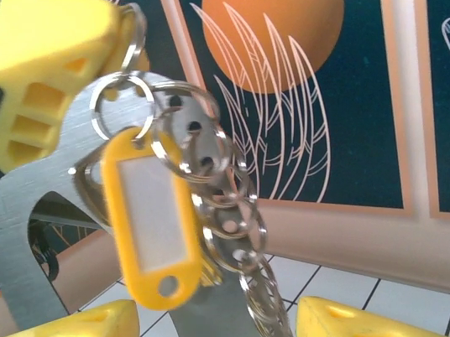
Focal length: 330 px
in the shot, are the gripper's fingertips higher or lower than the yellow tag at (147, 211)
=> lower
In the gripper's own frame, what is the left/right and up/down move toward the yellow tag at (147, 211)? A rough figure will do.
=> 2 centimetres left, 3 centimetres up
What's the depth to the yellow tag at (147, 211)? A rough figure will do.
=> 8 centimetres
